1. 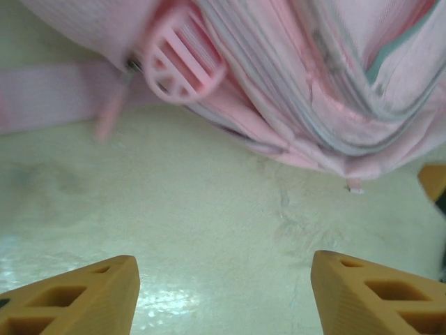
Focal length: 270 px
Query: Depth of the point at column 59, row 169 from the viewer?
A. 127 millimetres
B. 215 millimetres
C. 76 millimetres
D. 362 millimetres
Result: A
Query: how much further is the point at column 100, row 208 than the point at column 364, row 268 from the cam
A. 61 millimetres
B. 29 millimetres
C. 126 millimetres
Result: A
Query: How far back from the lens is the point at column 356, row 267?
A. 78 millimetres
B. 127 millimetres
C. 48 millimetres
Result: A
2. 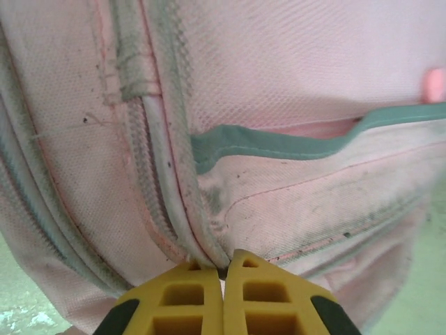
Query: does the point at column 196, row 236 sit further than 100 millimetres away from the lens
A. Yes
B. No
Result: B
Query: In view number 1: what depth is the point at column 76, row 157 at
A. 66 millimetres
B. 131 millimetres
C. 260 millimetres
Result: B
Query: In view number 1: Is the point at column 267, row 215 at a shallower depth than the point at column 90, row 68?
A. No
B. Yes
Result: A
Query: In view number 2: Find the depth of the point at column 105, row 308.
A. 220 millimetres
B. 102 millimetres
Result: B
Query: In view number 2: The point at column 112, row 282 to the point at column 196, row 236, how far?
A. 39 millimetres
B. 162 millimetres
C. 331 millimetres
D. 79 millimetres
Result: A
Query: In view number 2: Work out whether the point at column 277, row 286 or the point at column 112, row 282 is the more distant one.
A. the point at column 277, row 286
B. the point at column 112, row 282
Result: B
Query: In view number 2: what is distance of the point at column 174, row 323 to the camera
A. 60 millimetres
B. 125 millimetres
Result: A
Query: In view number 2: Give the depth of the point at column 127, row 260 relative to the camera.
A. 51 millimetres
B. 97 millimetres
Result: B
